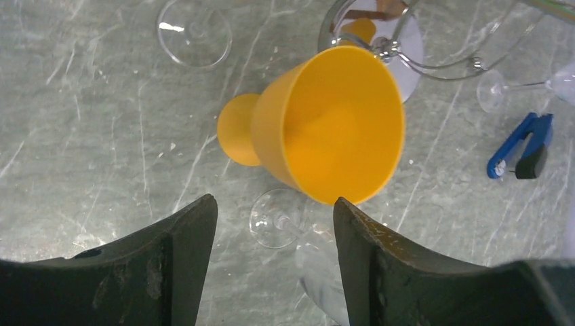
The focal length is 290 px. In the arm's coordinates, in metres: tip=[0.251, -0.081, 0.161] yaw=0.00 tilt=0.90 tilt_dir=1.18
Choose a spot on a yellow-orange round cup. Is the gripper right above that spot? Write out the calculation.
Yellow-orange round cup: at (318, 129)
Spot straight below the gripper: (212, 170)
Error right in the image ≈ 0.057 m
Error up in the image ≈ 0.038 m
Image right, in the arm's axes = (cos(yaw), sin(yaw)) = (cos(0.00), sin(0.00)) = (1.000, 0.000)
Image up, in the arm's axes = (-sin(yaw), cos(yaw)) = (0.000, 1.000)
Move = error right × image right + error up × image up = 0.057 × (1.000, 0.000) + 0.038 × (0.000, 1.000) = (0.057, 0.038) m
Target = tip + move = (0.251, -0.081) + (0.057, 0.038) = (0.308, -0.043) m
Distance to move = √(0.057² + 0.038²) = 0.069 m
Lined up (within 0.02 m)? 0.069 ≥ 0.02, so no
